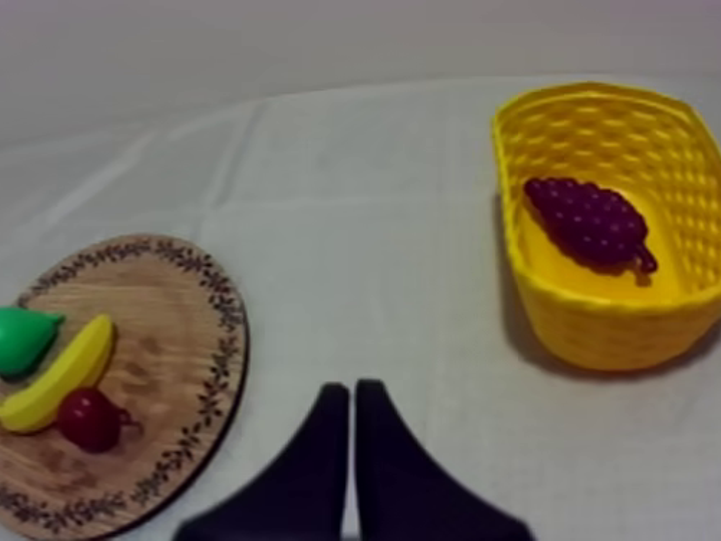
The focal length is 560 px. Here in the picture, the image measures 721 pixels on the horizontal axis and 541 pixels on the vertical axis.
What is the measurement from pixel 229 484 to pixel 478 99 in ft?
1.528

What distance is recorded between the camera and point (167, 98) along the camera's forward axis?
0.676m

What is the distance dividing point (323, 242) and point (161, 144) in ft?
0.945

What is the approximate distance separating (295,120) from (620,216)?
379mm

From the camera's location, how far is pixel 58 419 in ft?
1.234

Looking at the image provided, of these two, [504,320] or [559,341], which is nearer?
[559,341]

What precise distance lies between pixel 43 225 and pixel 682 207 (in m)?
0.675

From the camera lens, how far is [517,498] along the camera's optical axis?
32.7 cm

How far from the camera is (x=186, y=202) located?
56.5cm

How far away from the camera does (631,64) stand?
0.585 metres

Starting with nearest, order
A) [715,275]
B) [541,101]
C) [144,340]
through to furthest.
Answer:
1. [715,275]
2. [541,101]
3. [144,340]

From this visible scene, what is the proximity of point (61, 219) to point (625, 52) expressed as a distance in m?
0.699

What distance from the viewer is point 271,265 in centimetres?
49.0

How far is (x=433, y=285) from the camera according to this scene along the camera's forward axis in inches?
17.57

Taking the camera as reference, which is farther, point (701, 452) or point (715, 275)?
point (715, 275)

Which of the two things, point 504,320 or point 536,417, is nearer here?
point 536,417

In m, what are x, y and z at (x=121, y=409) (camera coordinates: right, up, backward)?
(-0.188, -0.109, -0.402)

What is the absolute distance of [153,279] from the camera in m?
0.495

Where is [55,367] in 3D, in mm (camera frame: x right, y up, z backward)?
(-255, -81, -412)

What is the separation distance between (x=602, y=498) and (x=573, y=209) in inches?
8.63

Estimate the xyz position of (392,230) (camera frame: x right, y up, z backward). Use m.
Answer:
(0.028, 0.035, -0.491)

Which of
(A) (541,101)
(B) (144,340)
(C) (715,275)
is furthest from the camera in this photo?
(B) (144,340)

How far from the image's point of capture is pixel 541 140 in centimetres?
44.7
